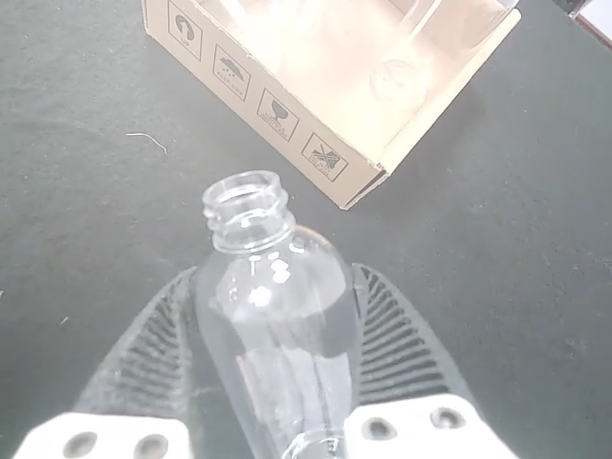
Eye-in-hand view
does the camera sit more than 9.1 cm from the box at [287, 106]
Yes
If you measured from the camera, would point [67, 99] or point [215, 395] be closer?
Point [215, 395]
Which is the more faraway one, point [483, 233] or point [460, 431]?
Point [483, 233]
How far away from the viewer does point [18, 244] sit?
19.3 cm
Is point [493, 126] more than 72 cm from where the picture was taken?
No
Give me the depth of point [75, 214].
20.4 cm
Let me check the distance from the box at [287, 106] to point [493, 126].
15.9 cm
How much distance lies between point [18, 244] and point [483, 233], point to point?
24.3 cm
